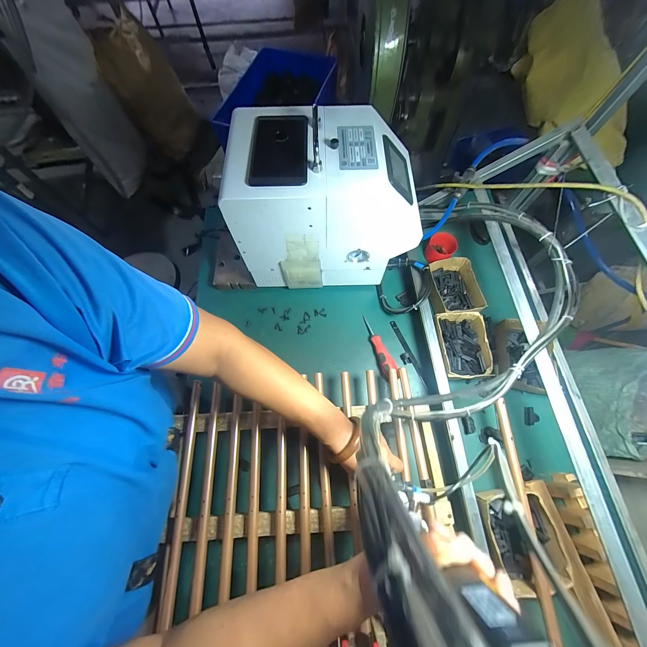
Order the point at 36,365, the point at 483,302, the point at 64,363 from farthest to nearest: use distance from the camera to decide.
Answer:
1. the point at 483,302
2. the point at 64,363
3. the point at 36,365

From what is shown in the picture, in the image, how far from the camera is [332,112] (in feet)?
1.604

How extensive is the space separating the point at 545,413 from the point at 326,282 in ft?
1.752

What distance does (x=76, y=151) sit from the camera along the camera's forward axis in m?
1.966

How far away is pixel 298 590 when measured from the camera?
26.3 centimetres

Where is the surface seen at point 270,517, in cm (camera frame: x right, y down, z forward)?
(-8.9, 32.6, 45.8)

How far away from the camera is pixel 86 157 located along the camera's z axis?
2.001m

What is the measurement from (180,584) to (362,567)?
0.345m

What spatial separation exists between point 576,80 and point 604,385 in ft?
2.887

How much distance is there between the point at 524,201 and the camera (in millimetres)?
672

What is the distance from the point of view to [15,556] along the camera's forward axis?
0.176m

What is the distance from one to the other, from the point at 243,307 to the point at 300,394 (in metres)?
0.342

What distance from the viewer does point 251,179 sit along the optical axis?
416 mm

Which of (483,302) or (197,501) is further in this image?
(483,302)

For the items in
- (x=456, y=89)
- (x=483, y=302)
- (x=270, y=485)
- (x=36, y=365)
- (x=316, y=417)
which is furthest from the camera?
(x=456, y=89)

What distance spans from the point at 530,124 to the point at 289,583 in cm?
134.7

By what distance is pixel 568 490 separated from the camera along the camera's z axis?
45.6 cm

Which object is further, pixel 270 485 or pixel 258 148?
pixel 270 485

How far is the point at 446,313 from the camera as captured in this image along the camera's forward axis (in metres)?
0.588

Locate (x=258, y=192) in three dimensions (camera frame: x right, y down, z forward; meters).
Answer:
(-0.100, -0.201, 0.417)

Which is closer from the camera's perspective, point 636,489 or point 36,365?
point 36,365

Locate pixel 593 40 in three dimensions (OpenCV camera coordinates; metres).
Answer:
(0.734, -0.768, 0.739)

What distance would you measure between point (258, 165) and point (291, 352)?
368 mm
